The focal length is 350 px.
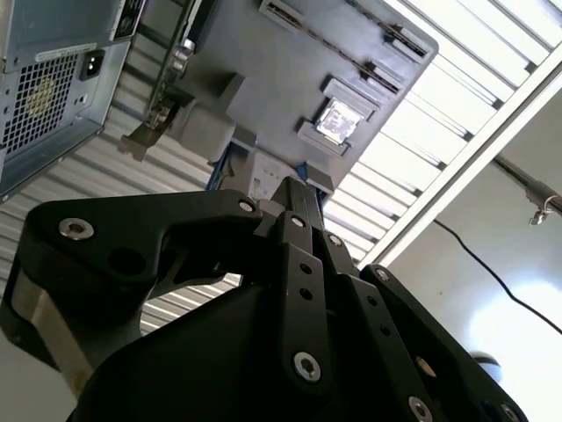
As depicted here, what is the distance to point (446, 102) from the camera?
346 millimetres

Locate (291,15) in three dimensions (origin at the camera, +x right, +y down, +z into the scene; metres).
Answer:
(0.010, -0.162, 0.287)

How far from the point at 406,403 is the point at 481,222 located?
1.536 metres

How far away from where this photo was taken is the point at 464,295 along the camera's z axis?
1.609m

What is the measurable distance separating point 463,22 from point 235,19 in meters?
0.203

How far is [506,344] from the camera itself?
179.1cm

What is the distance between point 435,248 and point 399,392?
153.6 centimetres

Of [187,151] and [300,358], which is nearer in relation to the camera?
[300,358]

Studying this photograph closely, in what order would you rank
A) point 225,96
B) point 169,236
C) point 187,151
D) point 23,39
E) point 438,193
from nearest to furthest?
1. point 169,236
2. point 23,39
3. point 225,96
4. point 187,151
5. point 438,193

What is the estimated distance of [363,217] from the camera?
42.0 centimetres

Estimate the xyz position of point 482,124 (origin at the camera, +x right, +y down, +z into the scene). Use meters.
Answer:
(0.210, -0.089, 0.357)

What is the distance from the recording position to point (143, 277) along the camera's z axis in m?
0.068

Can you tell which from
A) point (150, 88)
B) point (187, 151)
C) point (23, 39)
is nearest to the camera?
point (23, 39)

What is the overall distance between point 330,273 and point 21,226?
46.8cm

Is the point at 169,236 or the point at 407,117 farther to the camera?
the point at 407,117

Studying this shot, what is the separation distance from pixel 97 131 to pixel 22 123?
0.106 meters

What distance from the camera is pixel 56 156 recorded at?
28.3cm

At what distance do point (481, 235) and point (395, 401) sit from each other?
5.172 ft

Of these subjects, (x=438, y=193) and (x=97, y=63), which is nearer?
(x=97, y=63)

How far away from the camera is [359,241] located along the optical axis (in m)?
0.438

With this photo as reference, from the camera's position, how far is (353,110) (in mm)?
334

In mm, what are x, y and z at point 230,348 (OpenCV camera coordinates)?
(-10, 27, 67)

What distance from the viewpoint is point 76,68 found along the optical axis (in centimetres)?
27.4
